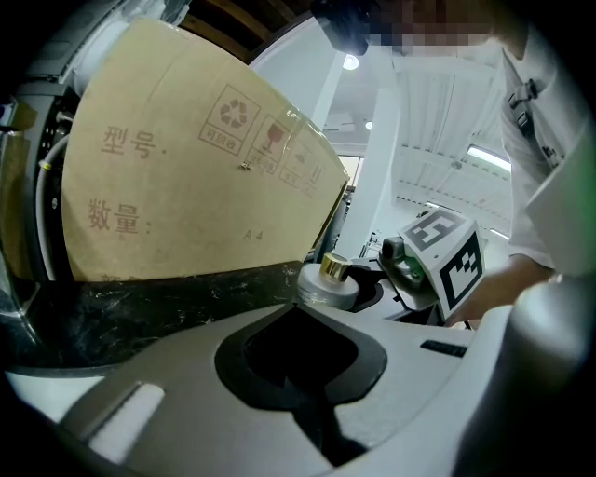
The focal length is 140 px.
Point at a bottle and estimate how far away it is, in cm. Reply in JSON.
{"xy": [326, 283], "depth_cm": 13.6}
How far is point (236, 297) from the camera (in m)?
0.184
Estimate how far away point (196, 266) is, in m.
0.179
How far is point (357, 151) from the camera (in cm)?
536.1
